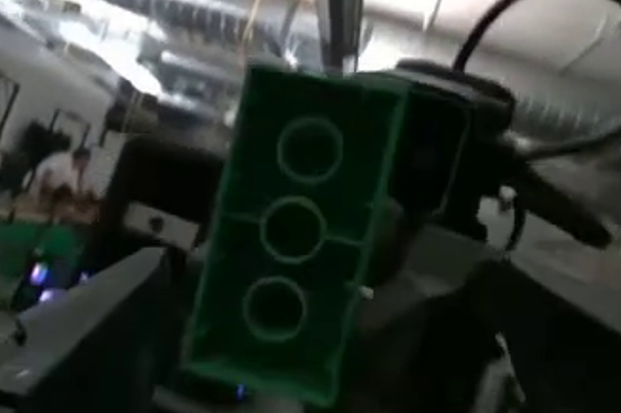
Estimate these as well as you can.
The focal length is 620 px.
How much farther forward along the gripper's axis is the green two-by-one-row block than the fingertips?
approximately 11 millimeters
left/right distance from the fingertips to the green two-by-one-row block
left by 11 millimeters
